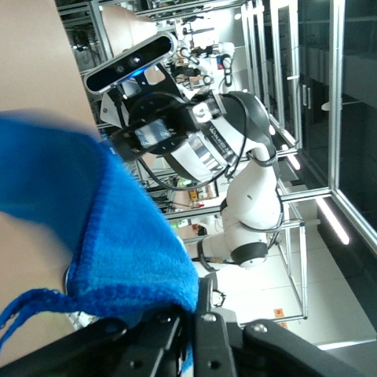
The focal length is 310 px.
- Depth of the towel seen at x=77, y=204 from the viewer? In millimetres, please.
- 170 mm
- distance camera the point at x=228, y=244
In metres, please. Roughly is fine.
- 0.84 m
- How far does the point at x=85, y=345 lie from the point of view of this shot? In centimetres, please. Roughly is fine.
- 10 cm
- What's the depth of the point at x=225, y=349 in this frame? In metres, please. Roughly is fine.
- 0.09 m
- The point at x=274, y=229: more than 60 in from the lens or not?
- no
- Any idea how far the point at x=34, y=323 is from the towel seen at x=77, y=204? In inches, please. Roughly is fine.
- 33 in
